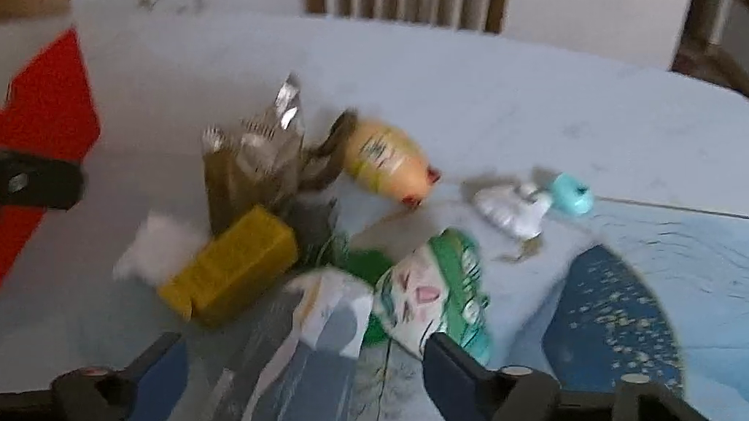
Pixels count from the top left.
Q: How long is the yellow box please? Answer in cm. Digits only.
A: 8.1
Q: width of the yellow box? Answer in cm. Digits only.
A: 4.4
Q: So how far away from us is the yellow box in this picture? Answer in cm. Digits only.
A: 30.3
Q: What distance is the blue printed mat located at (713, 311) from the camera at? Answer in cm. Digits only.
A: 30.6
Q: How far is the grey-white flat packet from where the picture was taken? Answer in cm. Digits only.
A: 21.5
